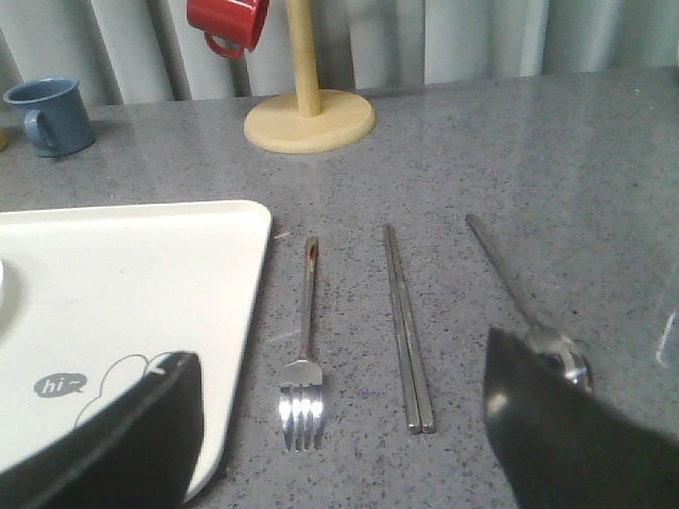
Q: What left/right and up/down correction puts the fork at column 300, row 403 dead ahead of the jaws (m)?
A: 0.02 left; 0.12 down
Q: What is the distance between the camera and the fork at column 300, row 403 (m)?
A: 0.29
